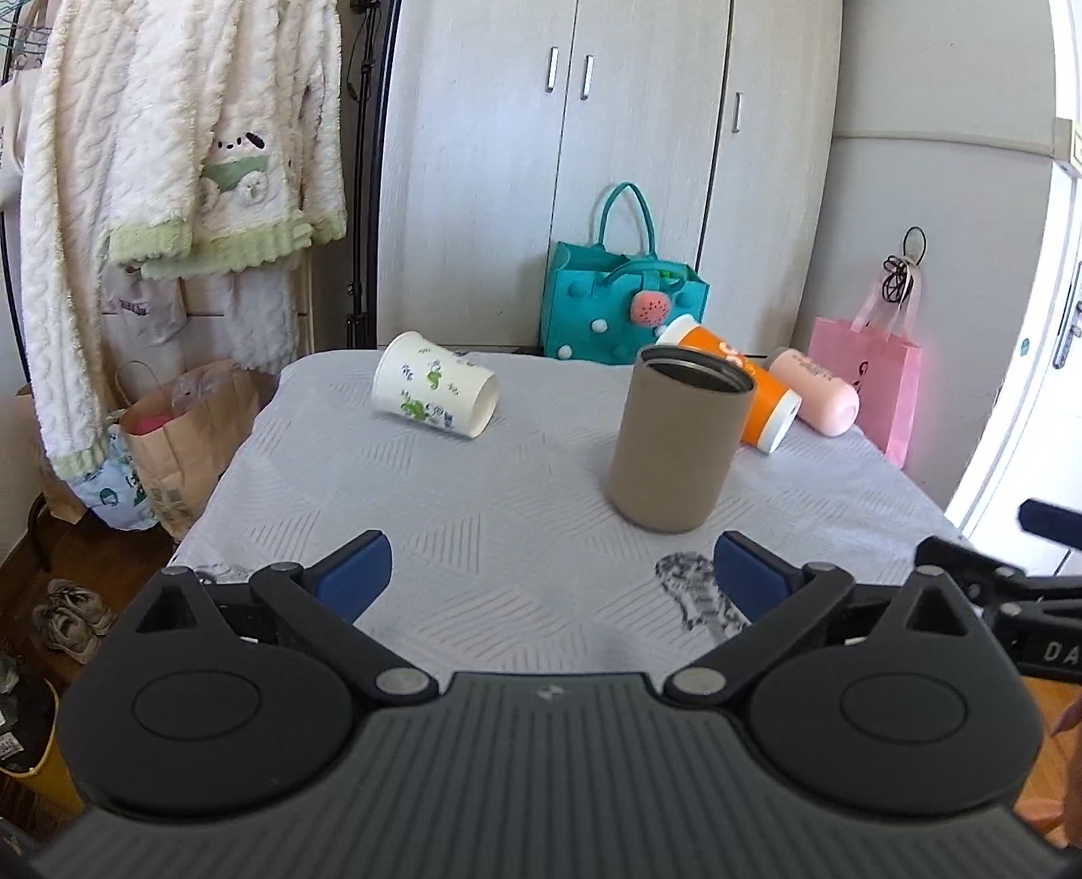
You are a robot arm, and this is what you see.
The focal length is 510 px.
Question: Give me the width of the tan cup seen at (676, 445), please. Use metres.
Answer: About 0.072 metres

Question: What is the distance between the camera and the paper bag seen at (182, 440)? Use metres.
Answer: About 0.776 metres

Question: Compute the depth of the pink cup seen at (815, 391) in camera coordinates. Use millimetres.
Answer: About 475 millimetres

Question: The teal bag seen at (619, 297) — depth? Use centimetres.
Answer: About 87.8 centimetres

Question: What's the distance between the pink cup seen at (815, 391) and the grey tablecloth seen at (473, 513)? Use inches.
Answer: About 14.8 inches

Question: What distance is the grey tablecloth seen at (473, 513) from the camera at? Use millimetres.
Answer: About 310 millimetres

